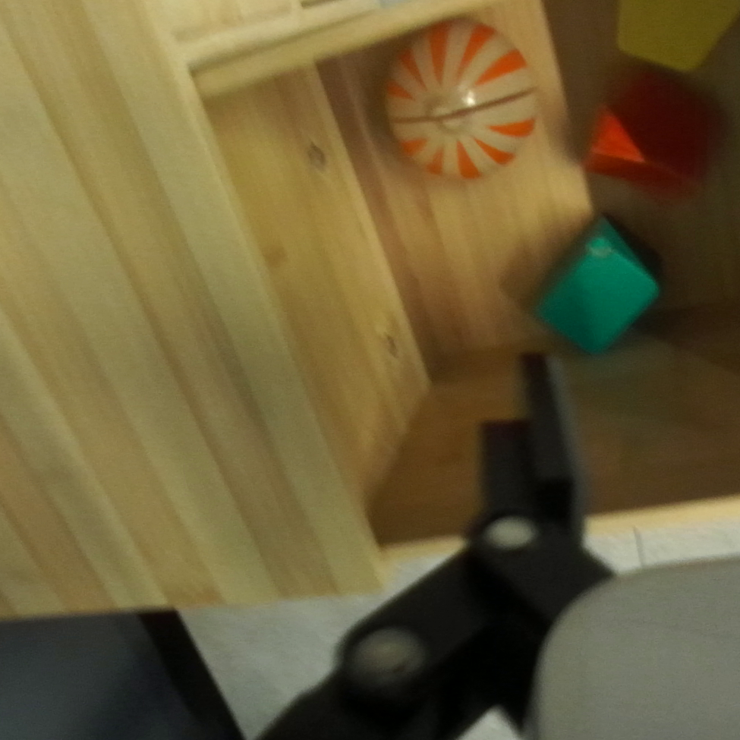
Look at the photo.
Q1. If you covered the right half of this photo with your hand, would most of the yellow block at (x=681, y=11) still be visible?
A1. no

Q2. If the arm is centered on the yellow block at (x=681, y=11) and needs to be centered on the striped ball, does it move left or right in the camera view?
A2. left

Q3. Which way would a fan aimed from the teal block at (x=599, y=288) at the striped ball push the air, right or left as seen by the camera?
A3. left

